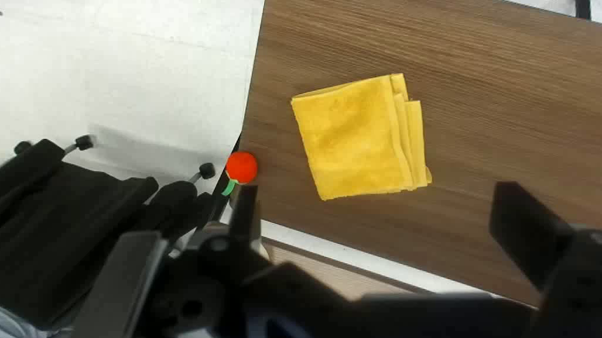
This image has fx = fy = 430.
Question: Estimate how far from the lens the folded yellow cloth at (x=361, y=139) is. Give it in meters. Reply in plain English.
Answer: The camera's distance to the folded yellow cloth at (x=361, y=139) comes out to 0.67 m.

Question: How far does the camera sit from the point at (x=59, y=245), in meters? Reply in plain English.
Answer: From the viewpoint of this photo, the point at (x=59, y=245) is 1.25 m away.

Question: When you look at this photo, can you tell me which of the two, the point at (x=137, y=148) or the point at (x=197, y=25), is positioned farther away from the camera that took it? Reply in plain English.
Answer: Comparing the point at (x=137, y=148) with the point at (x=197, y=25), the object at greater depth is the point at (x=137, y=148).

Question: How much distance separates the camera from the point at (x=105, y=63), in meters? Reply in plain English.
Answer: Along the camera's viewing axis, the point at (x=105, y=63) is 1.54 m out.

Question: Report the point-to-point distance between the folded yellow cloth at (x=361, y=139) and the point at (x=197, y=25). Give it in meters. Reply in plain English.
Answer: The folded yellow cloth at (x=361, y=139) and the point at (x=197, y=25) are 0.95 m apart.

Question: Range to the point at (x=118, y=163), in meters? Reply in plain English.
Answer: The distance between the lens and the point at (x=118, y=163) is 1.72 m.

